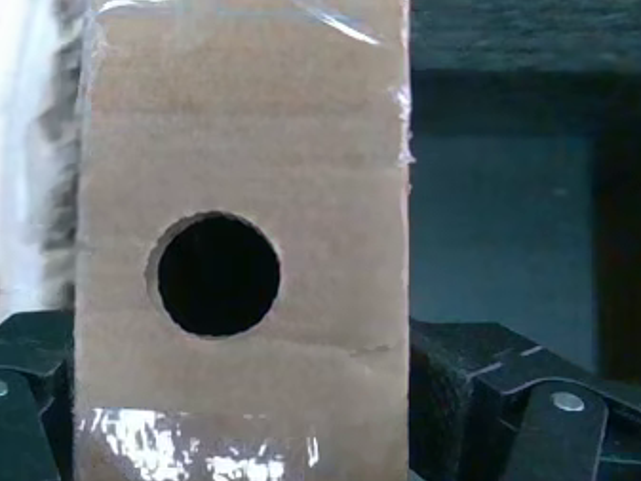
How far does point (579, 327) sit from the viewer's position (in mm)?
426

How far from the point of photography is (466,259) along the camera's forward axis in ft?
1.385

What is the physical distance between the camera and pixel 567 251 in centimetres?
42.8

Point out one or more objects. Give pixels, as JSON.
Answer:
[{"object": "box", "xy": [240, 84]}]

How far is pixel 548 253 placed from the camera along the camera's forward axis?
1.400 feet

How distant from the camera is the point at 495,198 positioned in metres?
0.426

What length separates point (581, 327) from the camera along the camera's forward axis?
0.426 m

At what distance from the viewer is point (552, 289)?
42.6 cm
